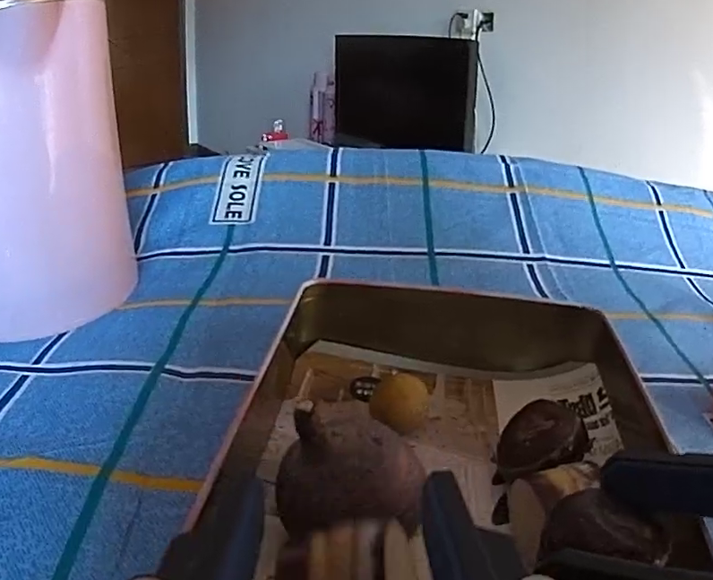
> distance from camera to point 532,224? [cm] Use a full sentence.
Seen from the camera, point 532,224 lies at a depth of 44.1 centimeters.
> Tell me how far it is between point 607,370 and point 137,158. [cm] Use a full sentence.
The Euclidean distance from point 607,370 to point 137,158 measures 446.2 centimeters.
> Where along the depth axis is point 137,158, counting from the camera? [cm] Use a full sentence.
The camera sees point 137,158 at a depth of 411.8 centimeters.
